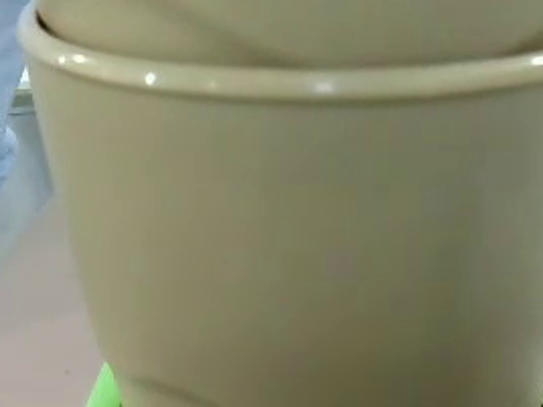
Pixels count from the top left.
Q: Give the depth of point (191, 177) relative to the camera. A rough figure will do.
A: 0.07 metres
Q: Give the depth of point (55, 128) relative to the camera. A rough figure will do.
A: 0.08 metres
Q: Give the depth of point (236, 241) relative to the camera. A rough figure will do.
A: 0.07 metres
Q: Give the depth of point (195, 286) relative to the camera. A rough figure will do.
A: 0.08 metres
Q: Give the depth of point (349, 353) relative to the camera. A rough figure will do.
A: 0.08 metres
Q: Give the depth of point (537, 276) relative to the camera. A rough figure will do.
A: 0.08 metres
